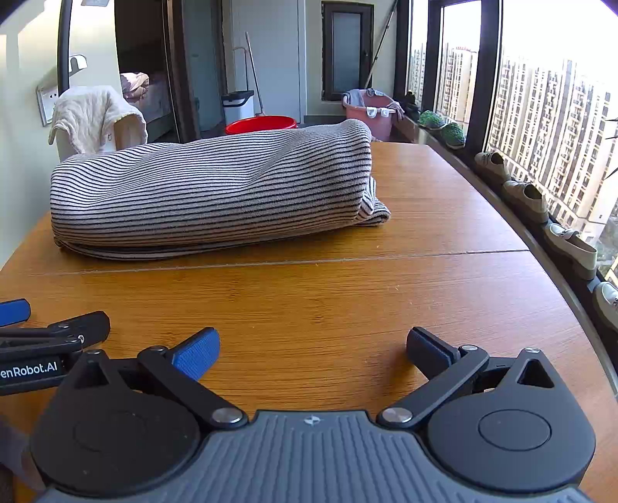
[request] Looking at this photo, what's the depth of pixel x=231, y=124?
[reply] 1229 mm
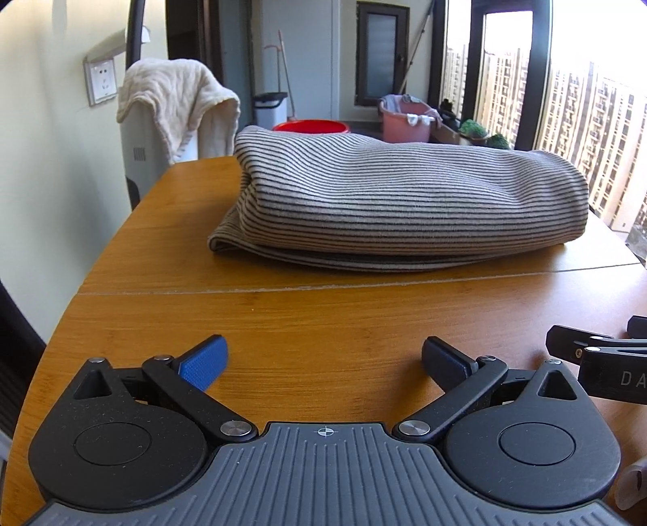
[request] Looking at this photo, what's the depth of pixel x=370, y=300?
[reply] 183 mm
